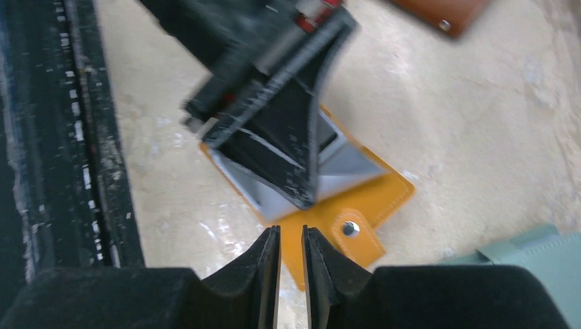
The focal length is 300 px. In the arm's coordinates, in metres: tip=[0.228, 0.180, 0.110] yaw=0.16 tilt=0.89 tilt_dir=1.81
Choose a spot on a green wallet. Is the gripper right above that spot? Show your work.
Green wallet: pixel (543, 251)
Going straight down, the gripper lands at: (303, 229)
Error right in the image ~ 0.168 m
Error up in the image ~ -0.014 m
Image right, in the arm's axes = (cos(yaw), sin(yaw)) = (cos(0.16), sin(0.16)) = (0.987, 0.159)
Image up, in the arm's axes = (-sin(yaw), cos(yaw)) = (-0.159, 0.987)
Move = error right * image right + error up * image up = 0.168 * (0.987, 0.159) + (-0.014) * (-0.159, 0.987) = (0.168, 0.013) m
Target = tip + move = (0.228, 0.180) + (0.168, 0.013) = (0.396, 0.193) m
Length of the move = sqrt(0.168**2 + 0.013**2) = 0.169 m
Lined up (within 0.02 m)? 0.169 >= 0.02, so no
